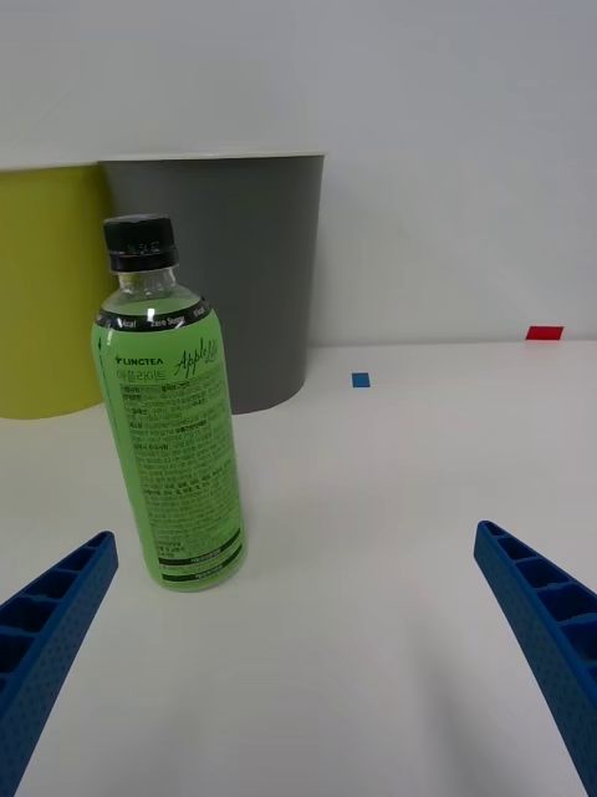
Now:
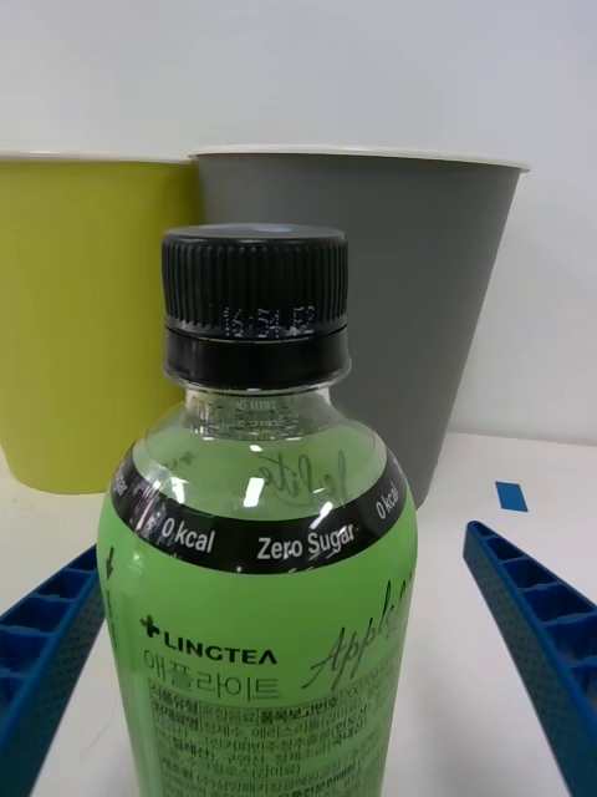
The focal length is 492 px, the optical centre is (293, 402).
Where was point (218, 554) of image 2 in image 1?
[138, 327]
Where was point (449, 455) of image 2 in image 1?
[322, 361]
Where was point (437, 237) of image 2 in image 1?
[265, 203]
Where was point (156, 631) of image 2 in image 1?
[120, 360]
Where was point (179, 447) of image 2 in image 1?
[119, 299]
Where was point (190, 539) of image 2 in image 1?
[127, 324]
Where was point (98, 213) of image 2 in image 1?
[37, 206]
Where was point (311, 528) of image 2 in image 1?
[168, 316]
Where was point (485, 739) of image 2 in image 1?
[320, 491]
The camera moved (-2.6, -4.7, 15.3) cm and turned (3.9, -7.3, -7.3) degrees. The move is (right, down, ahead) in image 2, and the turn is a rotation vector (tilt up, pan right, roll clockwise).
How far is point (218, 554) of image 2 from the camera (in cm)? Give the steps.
In image 1: (138, 327)
Lens distortion: small
Corrected for the turn = (138, 327) rotated by (-3.9, 7.3, 7.3) degrees = (214, 348)
Parallax in y = 348 - 554 = -206 px
Pixels from centre = 348 - 402 = -54 px
Depth = (focal length * move down - pixels from centre * move ahead) / parallax = (492 * (-4.7) - (-54) * 15.3) / (-206) = (-2312.4 - (-826.2)) / (-206) = -1486.2 / (-206) = 7.2 cm
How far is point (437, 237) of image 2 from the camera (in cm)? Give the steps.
In image 1: (265, 203)
Lens distortion: small
Corrected for the turn = (265, 203) rotated by (-3.9, 7.3, 7.3) degrees = (350, 242)
Parallax in x = 350 - 437 = -87 px
Pixels from centre = 350 - 293 = 57 px
Depth = (focal length * move right - pixels from centre * move ahead) / parallax = (492 * (-2.6) - 57 * 15.3) / (-87) = (-1279.2 - 872.1) / (-87) = -2151.3 / (-87) = 24.7 cm
